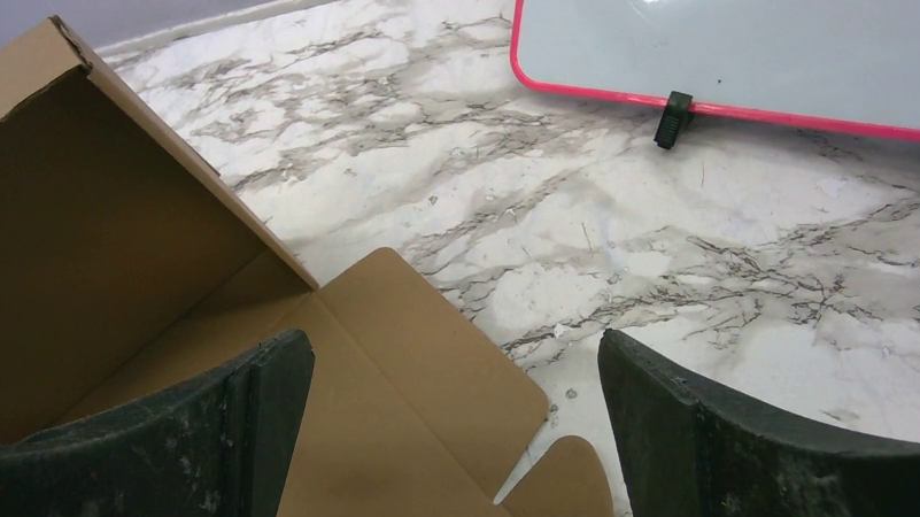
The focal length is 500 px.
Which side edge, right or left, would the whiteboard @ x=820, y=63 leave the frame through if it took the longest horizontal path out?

left

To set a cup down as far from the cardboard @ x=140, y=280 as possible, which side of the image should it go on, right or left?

right

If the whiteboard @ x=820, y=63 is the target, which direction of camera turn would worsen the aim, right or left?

left

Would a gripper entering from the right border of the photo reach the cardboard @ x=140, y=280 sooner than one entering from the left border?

no

